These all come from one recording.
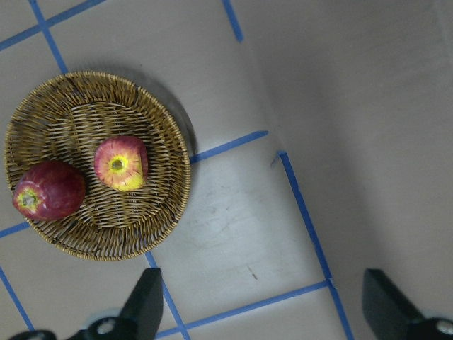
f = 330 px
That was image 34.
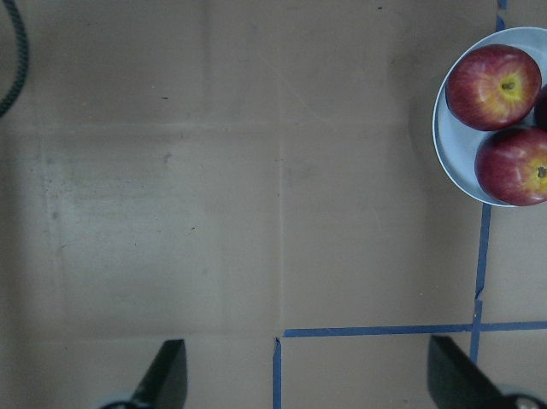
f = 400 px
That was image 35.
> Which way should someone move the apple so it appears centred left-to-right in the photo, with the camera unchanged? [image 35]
Left
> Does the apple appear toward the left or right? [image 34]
Left
